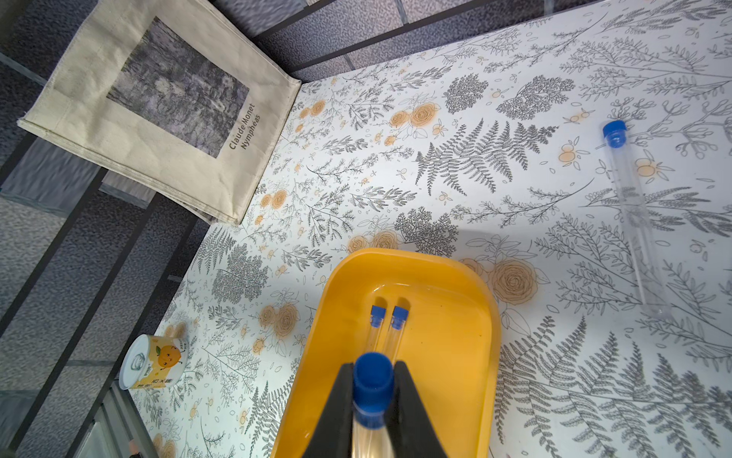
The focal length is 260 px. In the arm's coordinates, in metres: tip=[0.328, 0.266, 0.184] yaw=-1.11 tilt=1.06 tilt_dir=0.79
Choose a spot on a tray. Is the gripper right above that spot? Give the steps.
Tray: at (447, 349)
Where the gripper would land: (468, 382)
Gap right in the image ≈ -0.014 m
Gap up in the image ≈ 0.025 m
Image right, in the arm's axes = (cos(yaw), sin(yaw)) = (cos(-1.11), sin(-1.11)) = (0.445, -0.896)
Image up, in the arm's axes = (-sin(yaw), cos(yaw)) = (0.896, 0.445)
Move = gap right × image right + gap up × image up = -0.014 × (0.445, -0.896) + 0.025 × (0.896, 0.445) = (0.016, 0.024) m
New position = tip + move = (0.328, 0.266) + (0.016, 0.024) = (0.344, 0.290) m
Distance to move = √(0.016² + 0.024²) = 0.029 m
Lined up (within 0.02 m)? 0.029 ≥ 0.02, so no
